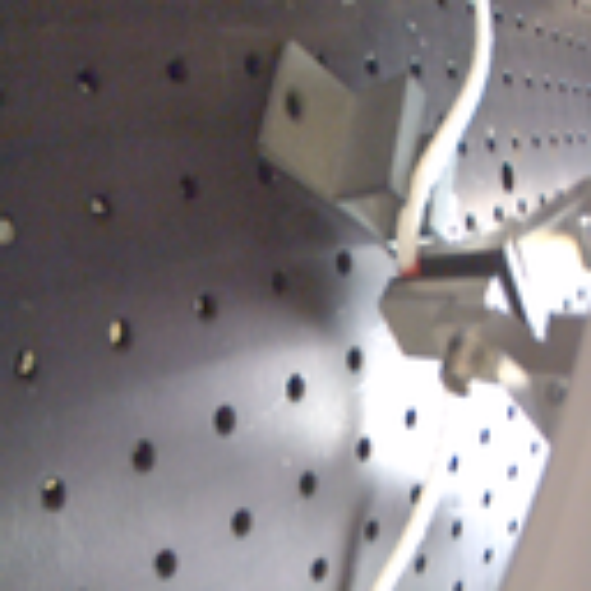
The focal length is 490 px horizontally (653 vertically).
What is the true 3D distance from the bent grey bracket at [339, 126] to point [477, 177]?
Approx. 0.082 m
How far does the bent grey bracket at [339, 126] lie from the point of view of this shot?
Approx. 0.149 m
Now determine: point [136, 163] or point [311, 237], which is farther from the camera?
Point [311, 237]
What is the true 3D distance from point [390, 473] to point [136, 163]?
Approx. 0.117 m
Tell me the distance from the camera to point [182, 556].
Approx. 0.124 m
